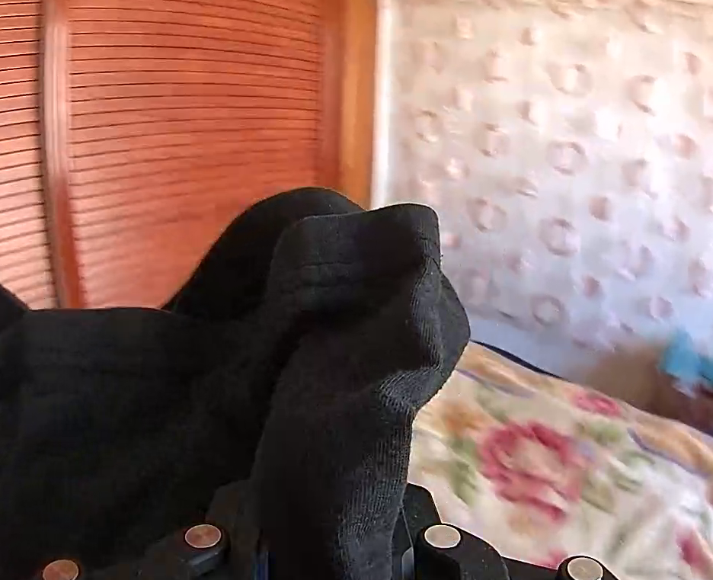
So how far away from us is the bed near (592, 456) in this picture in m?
0.963

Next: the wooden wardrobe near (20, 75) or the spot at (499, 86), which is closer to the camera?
wooden wardrobe near (20, 75)

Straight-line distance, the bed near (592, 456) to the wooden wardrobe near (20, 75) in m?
1.363

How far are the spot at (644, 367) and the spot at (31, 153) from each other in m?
2.004

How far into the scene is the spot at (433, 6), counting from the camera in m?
1.799

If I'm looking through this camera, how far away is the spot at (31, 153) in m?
0.649

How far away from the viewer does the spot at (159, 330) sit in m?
0.187

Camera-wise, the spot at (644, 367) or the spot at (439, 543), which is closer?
spot at (439, 543)

